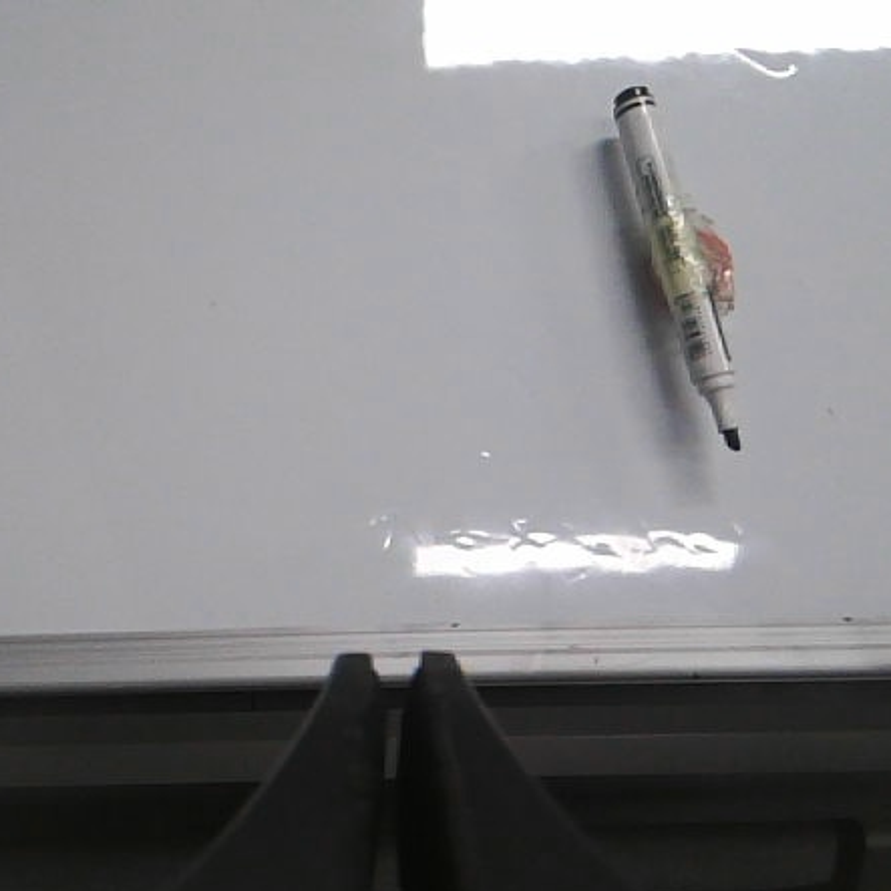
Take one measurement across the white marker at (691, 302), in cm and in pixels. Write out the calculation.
Physical size ≈ 13.6 cm
Edges: (624, 92), (739, 450)
Apparent size = √((739 - 624)² + (450 - 92)²) = 376 px
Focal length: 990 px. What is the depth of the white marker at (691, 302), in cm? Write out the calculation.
Distance from the camera = focal length · physical size / apparent size = 990 · 13.6 / 376 = 35.8 cm
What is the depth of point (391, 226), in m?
0.372
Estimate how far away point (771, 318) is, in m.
0.370
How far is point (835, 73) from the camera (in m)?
0.392
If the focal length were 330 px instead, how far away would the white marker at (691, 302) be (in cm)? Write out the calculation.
Distance from the camera = focal length · physical size / apparent size = 330 · 13.6 / 376 = 11.9 cm
